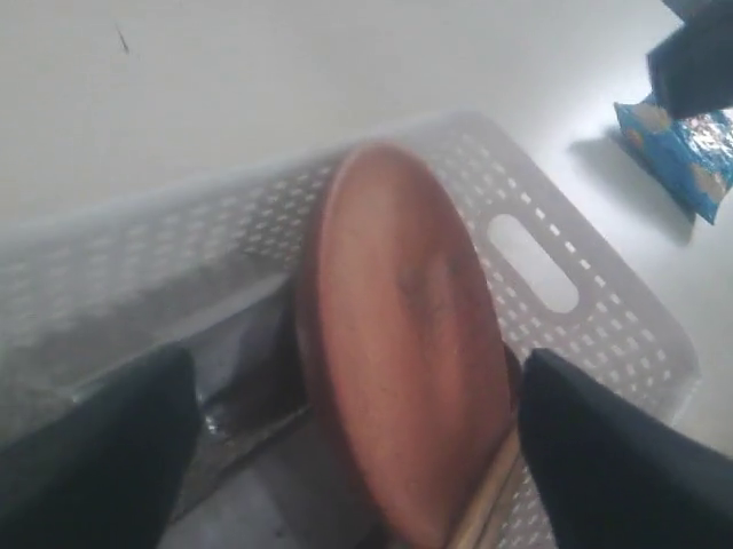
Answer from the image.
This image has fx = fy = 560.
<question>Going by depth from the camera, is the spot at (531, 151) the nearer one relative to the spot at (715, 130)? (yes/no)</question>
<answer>Yes</answer>
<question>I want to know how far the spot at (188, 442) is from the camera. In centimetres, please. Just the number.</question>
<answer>11</answer>
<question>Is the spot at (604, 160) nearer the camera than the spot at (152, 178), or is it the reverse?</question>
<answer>spot at (152, 178)</answer>
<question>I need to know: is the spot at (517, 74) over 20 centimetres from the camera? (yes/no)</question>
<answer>Yes</answer>
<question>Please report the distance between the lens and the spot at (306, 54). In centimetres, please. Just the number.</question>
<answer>40</answer>
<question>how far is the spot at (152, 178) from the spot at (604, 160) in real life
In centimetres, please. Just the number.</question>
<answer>37</answer>
